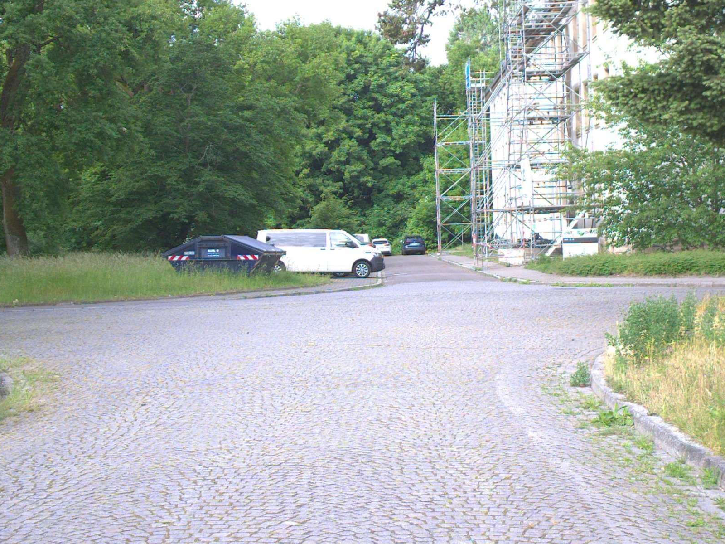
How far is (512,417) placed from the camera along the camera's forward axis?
13.4 m

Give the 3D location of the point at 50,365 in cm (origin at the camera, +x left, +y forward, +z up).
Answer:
(422, 2104, -126)

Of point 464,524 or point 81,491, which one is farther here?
point 81,491

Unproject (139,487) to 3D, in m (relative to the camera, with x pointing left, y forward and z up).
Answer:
(1.40, 9.75, -1.34)

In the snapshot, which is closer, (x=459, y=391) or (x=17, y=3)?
(x=459, y=391)

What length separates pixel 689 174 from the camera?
157 ft

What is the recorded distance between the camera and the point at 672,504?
9.01m

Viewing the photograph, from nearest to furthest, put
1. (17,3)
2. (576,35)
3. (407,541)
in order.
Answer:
1. (407,541)
2. (17,3)
3. (576,35)

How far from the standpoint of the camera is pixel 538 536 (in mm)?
7996

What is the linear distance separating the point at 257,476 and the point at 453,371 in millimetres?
7836

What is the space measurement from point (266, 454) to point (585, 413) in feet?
12.0

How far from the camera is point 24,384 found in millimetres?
18866

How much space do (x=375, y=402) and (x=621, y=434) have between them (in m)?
2.99

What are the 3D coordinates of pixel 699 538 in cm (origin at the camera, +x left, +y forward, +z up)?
(-176, 806, -138)

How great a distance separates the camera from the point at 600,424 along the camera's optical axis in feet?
43.3

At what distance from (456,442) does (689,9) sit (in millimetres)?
9894

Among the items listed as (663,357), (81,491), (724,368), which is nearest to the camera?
(81,491)

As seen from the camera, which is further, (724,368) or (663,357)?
(663,357)

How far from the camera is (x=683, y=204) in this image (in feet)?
158

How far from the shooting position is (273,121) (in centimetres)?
7829

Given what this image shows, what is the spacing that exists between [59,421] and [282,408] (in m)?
2.08

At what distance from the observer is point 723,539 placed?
8.05m

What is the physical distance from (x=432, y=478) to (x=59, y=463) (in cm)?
308
